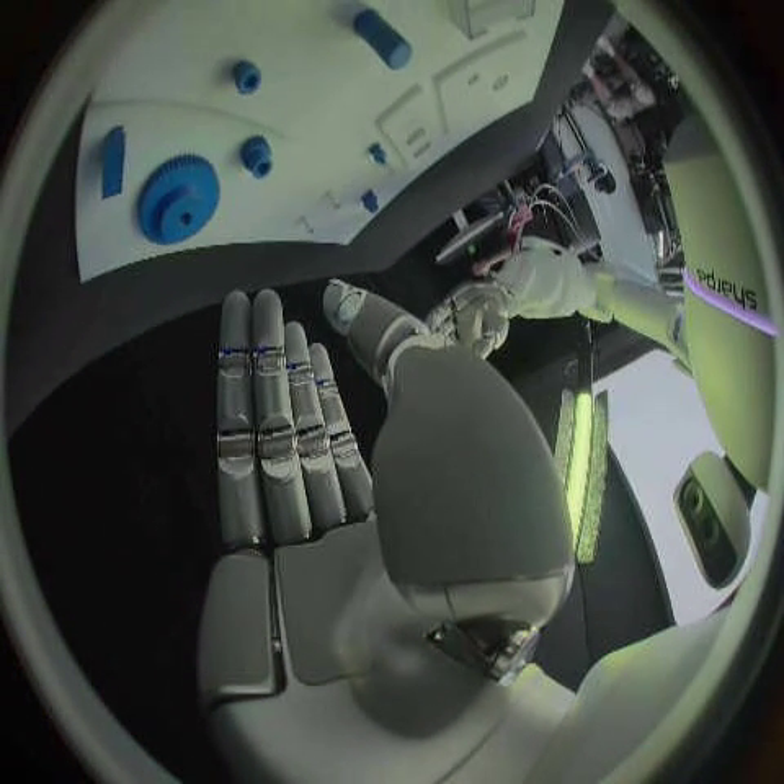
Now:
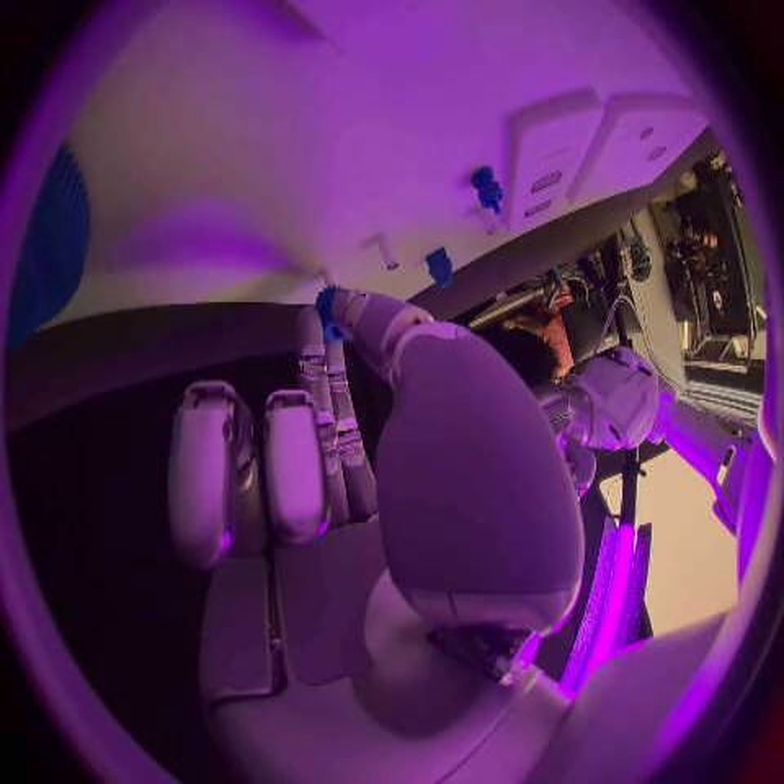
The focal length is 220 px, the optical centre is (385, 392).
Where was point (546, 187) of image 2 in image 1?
[419, 137]
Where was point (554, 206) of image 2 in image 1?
[439, 143]
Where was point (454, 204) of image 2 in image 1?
[366, 165]
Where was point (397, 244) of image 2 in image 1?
[339, 194]
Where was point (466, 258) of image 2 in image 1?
[392, 192]
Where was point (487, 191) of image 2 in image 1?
[379, 155]
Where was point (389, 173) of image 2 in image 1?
[326, 164]
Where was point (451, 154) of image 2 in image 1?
[353, 146]
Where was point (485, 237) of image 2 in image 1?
[399, 176]
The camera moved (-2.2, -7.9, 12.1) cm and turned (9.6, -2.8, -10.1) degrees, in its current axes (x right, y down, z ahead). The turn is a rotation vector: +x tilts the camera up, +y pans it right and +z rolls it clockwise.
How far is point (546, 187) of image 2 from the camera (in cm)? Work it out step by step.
Match in image 1: (419, 137)
Lens distortion: too large to triangulate
Estimated depth ~ 10.1 cm
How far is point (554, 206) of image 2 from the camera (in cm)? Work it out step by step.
Match in image 1: (439, 143)
Lens distortion: too large to triangulate
Estimated depth ~ 13.2 cm
